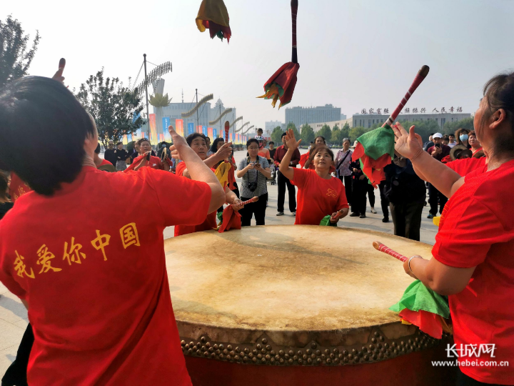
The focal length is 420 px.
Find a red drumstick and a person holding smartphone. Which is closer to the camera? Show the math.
Red drumstick: pixel (408, 94), depth ≈ 181.9 cm
Person holding smartphone: pixel (253, 184), depth ≈ 450.2 cm
Depths: 181.9 < 450.2
Closer to the camera: red drumstick
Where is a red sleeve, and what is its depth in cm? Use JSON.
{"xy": [466, 234], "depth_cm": 114.8}
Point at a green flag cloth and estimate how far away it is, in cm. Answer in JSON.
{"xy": [422, 300], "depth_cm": 140.2}
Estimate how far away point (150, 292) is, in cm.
122.7
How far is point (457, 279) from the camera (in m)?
1.187
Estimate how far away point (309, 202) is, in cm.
307.7
